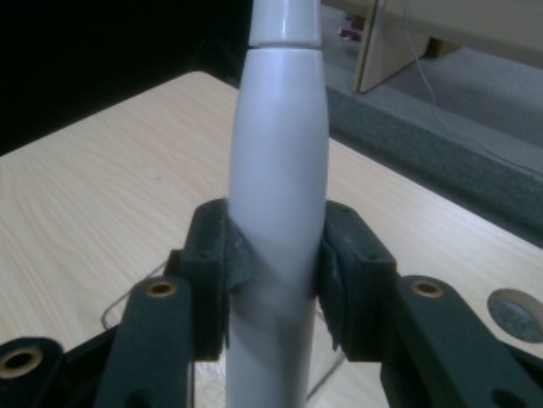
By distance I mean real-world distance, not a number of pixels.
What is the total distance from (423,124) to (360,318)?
1.96 meters

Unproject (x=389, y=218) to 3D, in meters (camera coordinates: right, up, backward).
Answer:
(0.121, -0.015, -0.395)

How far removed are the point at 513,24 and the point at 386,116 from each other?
63.3 centimetres

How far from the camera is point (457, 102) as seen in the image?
6.500 feet

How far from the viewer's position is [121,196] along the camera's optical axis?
404 millimetres

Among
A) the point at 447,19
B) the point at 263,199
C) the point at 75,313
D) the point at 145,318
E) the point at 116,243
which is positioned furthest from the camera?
the point at 447,19

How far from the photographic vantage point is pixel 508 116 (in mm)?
1899

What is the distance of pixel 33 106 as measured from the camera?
0.65m

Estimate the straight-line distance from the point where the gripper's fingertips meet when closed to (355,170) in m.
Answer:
0.35

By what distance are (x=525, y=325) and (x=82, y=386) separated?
0.37 metres

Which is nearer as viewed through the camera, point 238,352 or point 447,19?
point 238,352

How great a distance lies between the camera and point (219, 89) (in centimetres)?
56.4

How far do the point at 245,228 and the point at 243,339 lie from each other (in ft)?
0.09

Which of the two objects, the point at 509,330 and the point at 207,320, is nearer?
the point at 207,320

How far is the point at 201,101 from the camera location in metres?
0.54

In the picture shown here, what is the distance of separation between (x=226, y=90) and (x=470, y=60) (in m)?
2.24

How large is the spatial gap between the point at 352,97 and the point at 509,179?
83.0 centimetres

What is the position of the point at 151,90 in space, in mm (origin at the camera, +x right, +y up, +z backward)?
(-186, 176, -559)

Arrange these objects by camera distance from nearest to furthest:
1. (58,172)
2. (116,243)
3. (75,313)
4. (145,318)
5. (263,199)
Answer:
1. (145,318)
2. (263,199)
3. (75,313)
4. (116,243)
5. (58,172)

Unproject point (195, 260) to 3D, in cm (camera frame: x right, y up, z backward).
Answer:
(-1.5, -1.1, -7.0)

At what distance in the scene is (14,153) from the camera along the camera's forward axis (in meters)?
0.45

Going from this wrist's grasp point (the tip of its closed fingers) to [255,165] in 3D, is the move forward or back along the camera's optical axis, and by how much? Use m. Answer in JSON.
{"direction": "back", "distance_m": 0.028}

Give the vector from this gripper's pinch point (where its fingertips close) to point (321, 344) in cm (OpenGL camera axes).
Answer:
(4.1, -10.5, -18.7)

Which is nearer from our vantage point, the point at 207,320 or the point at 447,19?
the point at 207,320

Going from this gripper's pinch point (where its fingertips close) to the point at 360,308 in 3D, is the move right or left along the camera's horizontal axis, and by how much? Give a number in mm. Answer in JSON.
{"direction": "right", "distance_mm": 19}

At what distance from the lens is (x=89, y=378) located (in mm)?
61

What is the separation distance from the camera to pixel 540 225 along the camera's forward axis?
4.743 feet
